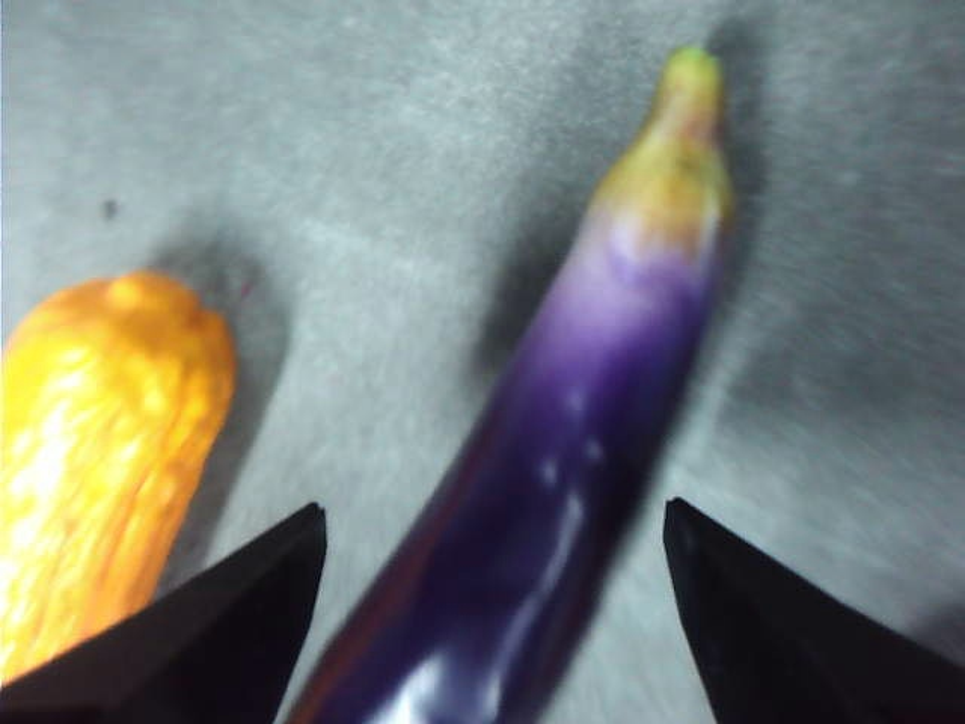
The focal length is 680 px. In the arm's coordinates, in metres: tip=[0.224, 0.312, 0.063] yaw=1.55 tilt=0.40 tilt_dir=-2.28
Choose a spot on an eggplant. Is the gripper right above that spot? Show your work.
Eggplant: pixel (463, 632)
Going straight down, the gripper lands at: (499, 523)
Error right in the image ≈ -0.001 m
Error up in the image ≈ -0.012 m
Image right, in the arm's axes = (cos(yaw), sin(yaw)) = (cos(1.55), sin(1.55)) = (0.021, 1.000)
Image up, in the arm's axes = (-sin(yaw), cos(yaw)) = (-1.000, 0.021)
Move = error right · image right + error up · image up = -0.001 · (0.021, 1.000) + (-0.012) · (-1.000, 0.021) = (0.012, -0.001) m
New position = tip + move = (0.224, 0.312) + (0.012, -0.001) = (0.236, 0.311) m
Distance to move = √(0.012² + (-0.001)²) = 0.012 m
Lined up (within 0.02 m)? 0.012 < 0.02, so yes
